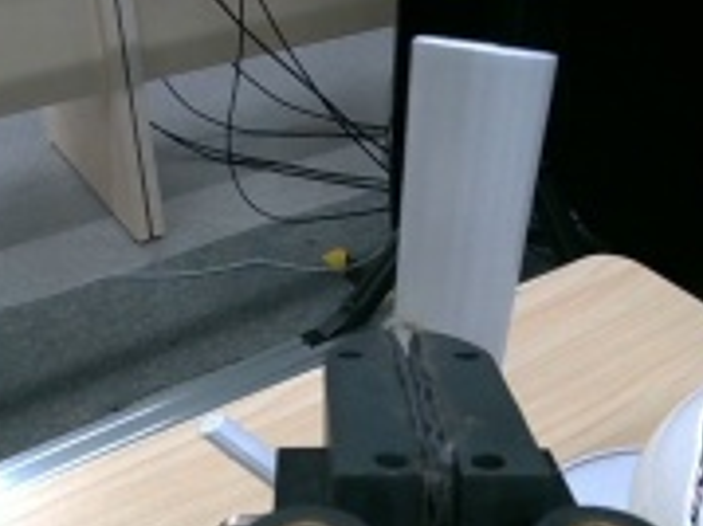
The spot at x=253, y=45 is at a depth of 1723 mm.
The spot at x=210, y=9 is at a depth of 1646 mm.
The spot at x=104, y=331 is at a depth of 1583 mm.
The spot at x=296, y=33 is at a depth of 1757 mm.
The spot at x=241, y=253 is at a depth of 1799 mm.
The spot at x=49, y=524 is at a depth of 373 mm.
